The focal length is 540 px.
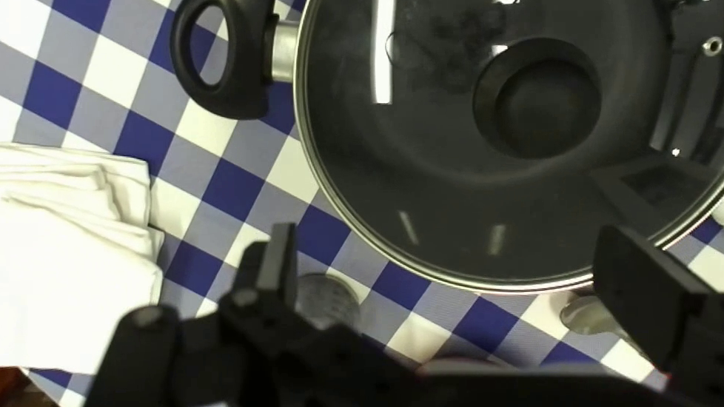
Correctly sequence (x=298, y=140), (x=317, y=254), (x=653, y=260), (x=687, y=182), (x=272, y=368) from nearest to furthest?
(x=272, y=368) < (x=653, y=260) < (x=687, y=182) < (x=298, y=140) < (x=317, y=254)

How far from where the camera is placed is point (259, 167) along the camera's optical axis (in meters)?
0.44

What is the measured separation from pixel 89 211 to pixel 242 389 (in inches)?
15.12

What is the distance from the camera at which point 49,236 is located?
0.45 m

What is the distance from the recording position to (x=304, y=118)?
307 mm

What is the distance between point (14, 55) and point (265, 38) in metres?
0.25

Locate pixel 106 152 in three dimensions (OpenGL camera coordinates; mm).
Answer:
(-214, 42, -445)

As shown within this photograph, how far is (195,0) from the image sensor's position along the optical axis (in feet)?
0.93

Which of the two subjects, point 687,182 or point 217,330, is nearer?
point 217,330

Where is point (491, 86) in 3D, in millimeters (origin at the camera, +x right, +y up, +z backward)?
(61, 55, -258)

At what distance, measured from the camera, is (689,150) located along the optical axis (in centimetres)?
31.6

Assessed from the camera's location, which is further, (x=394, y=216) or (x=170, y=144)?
(x=170, y=144)

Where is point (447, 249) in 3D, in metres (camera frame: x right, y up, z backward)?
(0.056, -0.030, -0.363)

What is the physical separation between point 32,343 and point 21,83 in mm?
234

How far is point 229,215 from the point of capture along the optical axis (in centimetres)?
46.1

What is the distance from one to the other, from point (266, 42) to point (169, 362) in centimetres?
23.6

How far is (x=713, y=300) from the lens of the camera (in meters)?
0.12

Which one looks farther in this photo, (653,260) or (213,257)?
(213,257)

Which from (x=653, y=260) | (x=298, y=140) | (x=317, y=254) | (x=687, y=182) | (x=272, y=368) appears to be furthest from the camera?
(x=317, y=254)

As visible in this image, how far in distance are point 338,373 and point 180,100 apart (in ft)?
1.24

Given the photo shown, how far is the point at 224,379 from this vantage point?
114 millimetres

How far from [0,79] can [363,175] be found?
0.31m

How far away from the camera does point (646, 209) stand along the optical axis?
1.087 feet
